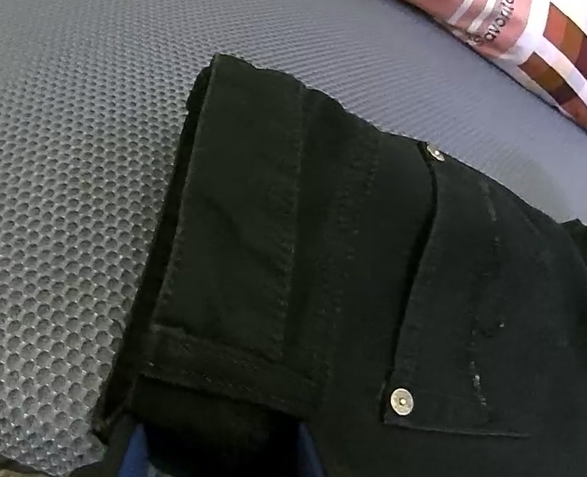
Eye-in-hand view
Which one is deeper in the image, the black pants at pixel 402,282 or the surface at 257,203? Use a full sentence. In this photo, of the surface at 257,203 and the black pants at pixel 402,282, the more distant one is the black pants at pixel 402,282.
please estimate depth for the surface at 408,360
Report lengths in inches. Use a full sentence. The surface at 408,360 is at a depth of 6.3 in.
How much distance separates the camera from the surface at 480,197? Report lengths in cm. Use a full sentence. The distance between the lens and the surface at 480,197 is 20.6 cm.
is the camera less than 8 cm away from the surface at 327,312 no
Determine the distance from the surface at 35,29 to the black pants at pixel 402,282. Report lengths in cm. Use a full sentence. The surface at 35,29 and the black pants at pixel 402,282 sit about 25.4 cm from each other.
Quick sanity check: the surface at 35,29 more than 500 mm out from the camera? no
